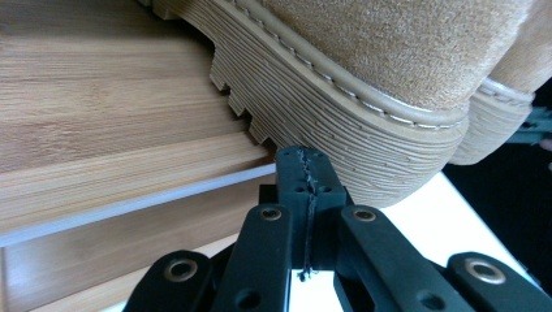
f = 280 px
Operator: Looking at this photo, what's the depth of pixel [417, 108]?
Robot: approximately 9.5 cm
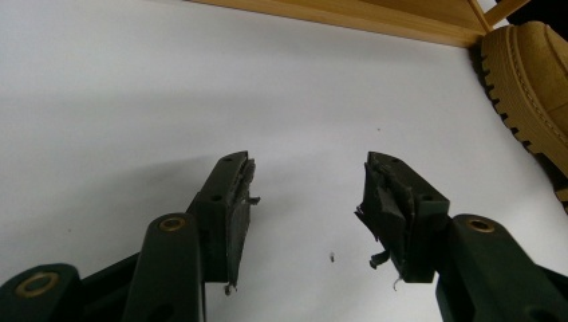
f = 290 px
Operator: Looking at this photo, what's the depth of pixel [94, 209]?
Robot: approximately 10.9 cm
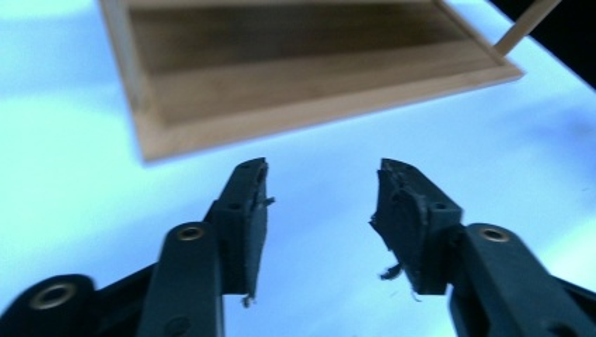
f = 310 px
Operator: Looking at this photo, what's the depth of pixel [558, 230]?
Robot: approximately 28.1 cm
